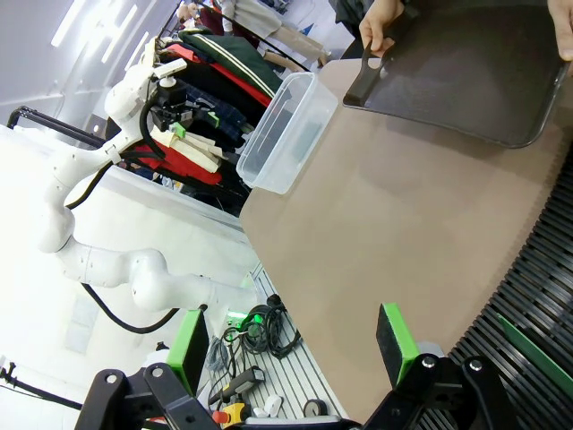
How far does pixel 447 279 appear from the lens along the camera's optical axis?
15.21 inches

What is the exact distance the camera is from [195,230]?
203.3 cm

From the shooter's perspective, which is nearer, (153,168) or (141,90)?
(141,90)

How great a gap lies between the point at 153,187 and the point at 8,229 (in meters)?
1.100

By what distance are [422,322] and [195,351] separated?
1.158 feet

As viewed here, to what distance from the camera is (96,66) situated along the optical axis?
12.989 feet

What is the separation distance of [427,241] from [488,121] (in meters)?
0.192

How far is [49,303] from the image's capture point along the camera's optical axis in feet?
5.915

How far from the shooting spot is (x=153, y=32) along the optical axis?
15.832ft

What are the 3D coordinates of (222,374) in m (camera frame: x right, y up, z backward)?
(-0.219, -0.507, -0.989)

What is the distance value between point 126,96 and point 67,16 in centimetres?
284.0

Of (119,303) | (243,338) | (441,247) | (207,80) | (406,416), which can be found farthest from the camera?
(119,303)

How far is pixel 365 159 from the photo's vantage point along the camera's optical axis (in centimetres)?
62.7

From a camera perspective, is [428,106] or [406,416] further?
[428,106]

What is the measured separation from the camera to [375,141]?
0.621 metres

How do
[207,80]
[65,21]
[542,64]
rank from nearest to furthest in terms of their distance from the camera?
[542,64] < [207,80] < [65,21]

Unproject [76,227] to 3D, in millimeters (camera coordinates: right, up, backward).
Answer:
(-1295, -34, -1693)

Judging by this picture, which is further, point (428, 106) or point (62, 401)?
point (62, 401)

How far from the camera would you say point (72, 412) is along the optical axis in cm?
186.3

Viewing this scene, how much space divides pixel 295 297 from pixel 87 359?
2.381 meters

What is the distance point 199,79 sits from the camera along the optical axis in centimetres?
167.7

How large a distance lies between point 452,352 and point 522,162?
25.7 centimetres

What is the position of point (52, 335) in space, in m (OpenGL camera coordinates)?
(-1.809, -0.869, -1.910)
